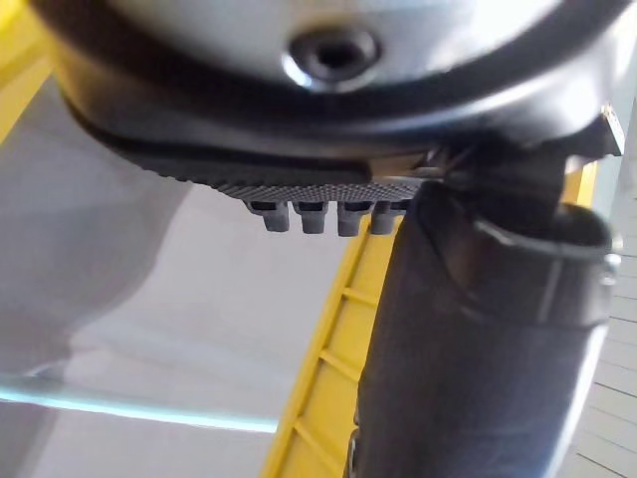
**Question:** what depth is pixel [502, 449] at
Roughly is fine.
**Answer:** around 2 in

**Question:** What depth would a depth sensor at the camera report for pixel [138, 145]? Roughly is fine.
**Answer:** around 2 in

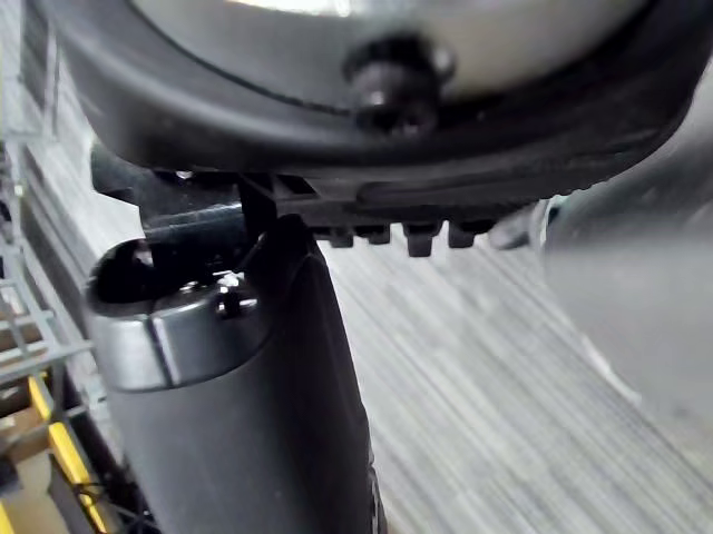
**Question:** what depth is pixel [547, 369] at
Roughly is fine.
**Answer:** around 28 in

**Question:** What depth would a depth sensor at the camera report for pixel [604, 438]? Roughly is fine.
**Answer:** around 27 in

